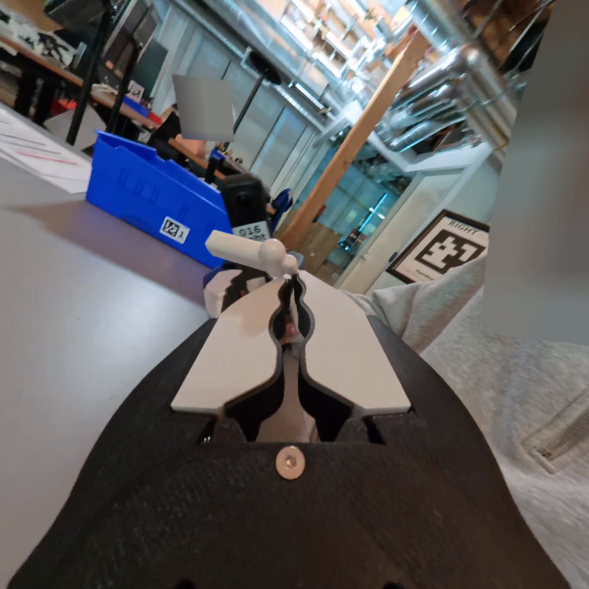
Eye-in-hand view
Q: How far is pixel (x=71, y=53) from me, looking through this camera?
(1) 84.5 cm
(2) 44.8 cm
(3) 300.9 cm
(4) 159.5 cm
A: 3
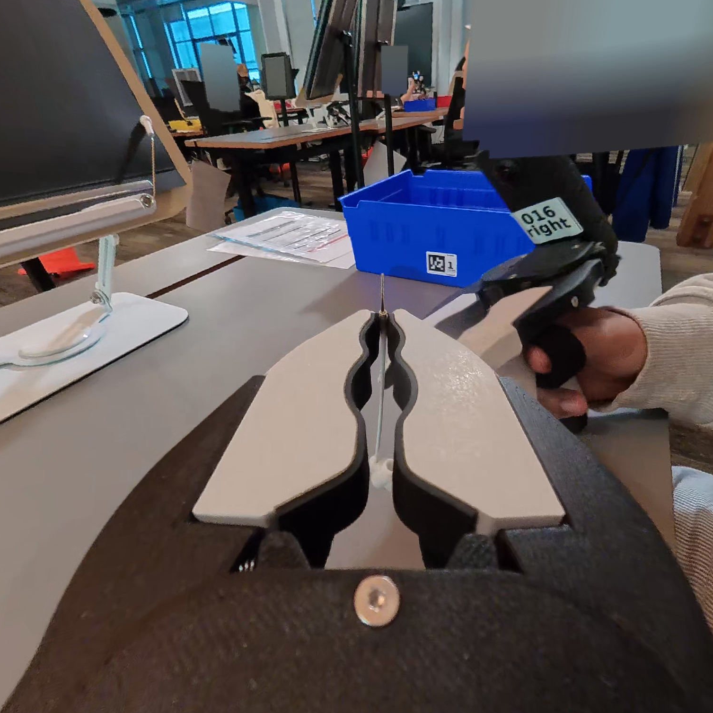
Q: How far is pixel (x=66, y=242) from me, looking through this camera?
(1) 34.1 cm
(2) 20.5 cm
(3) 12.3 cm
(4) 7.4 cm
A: 1
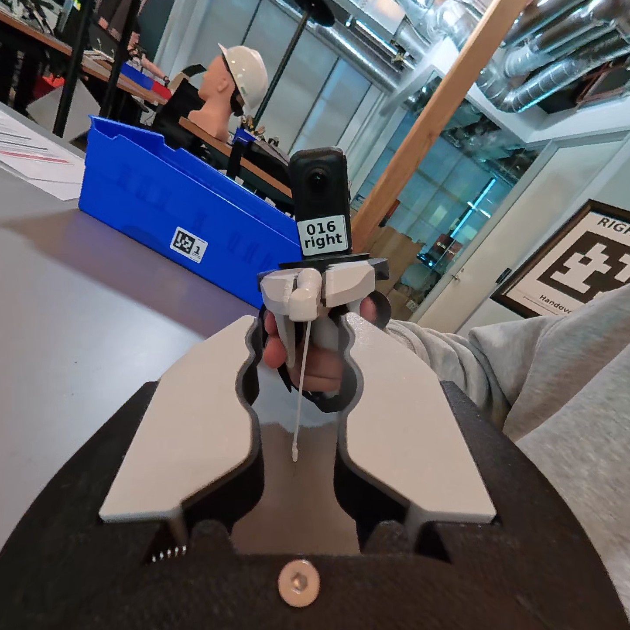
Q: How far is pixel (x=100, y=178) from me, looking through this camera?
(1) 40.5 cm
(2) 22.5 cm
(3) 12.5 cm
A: 1
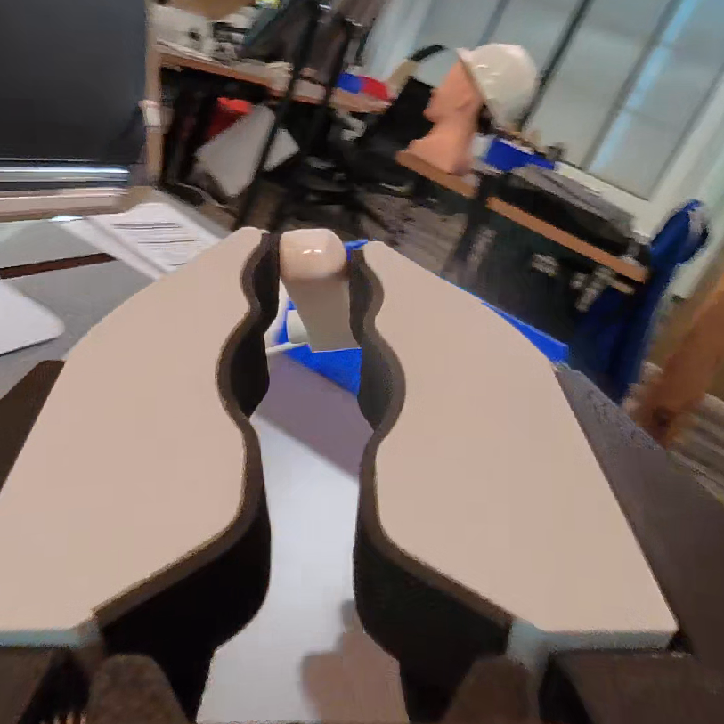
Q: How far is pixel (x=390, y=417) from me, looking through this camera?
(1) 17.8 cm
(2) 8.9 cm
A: 2
